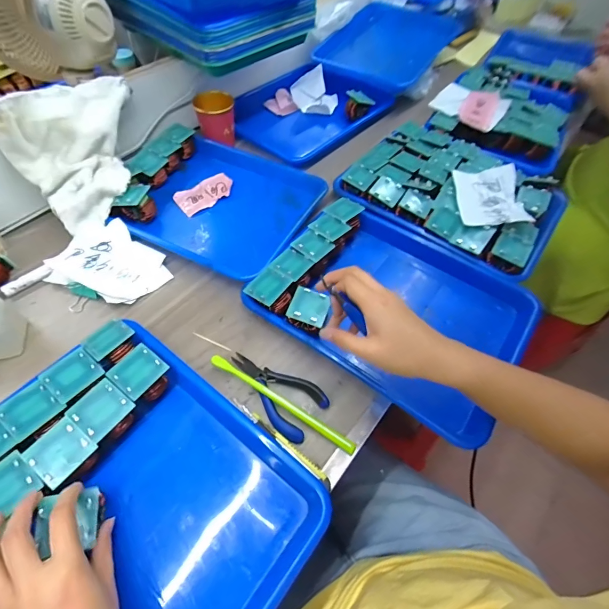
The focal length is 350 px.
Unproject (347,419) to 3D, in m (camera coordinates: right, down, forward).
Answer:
(0.049, 0.131, 0.401)

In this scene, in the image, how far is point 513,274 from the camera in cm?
49.7

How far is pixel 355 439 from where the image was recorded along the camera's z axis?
388 mm

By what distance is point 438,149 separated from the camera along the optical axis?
2.172ft

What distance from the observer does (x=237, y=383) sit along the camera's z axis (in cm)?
41.9

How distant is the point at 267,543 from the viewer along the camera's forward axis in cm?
32.6

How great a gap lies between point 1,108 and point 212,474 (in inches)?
20.61

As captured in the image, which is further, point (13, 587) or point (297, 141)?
point (297, 141)

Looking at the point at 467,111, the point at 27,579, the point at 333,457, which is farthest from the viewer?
the point at 467,111

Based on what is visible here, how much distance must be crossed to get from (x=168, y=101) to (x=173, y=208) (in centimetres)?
21.4

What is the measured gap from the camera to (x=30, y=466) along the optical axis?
318 millimetres

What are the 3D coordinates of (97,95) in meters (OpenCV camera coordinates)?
(-0.314, -0.318, 0.536)

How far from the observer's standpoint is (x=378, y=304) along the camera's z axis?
1.015ft

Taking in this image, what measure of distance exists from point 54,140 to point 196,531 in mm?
535

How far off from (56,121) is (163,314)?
0.304 m

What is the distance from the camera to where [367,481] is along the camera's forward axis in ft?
1.784

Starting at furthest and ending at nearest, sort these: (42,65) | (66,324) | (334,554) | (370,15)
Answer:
(370,15) > (42,65) > (334,554) > (66,324)

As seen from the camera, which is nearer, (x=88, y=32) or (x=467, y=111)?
(x=88, y=32)

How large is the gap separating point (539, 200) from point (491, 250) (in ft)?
0.561

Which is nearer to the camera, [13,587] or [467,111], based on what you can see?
[13,587]

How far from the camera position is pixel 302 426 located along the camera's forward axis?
0.389 meters

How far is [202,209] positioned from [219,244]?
0.284 ft

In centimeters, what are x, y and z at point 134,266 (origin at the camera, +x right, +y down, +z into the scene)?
(-24.4, -5.5, 50.6)
